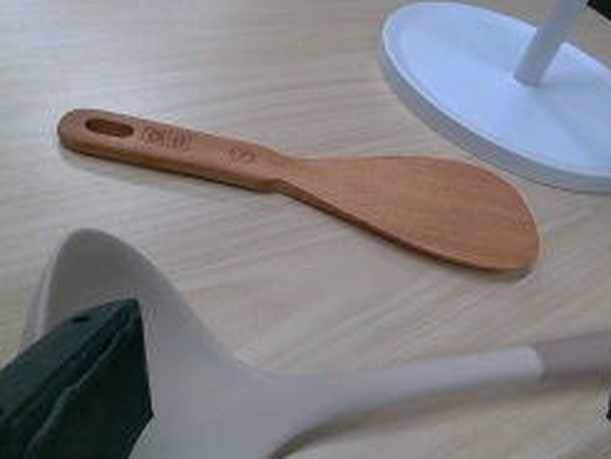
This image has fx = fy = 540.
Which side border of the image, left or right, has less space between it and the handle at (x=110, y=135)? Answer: Left
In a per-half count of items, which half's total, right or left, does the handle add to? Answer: Left
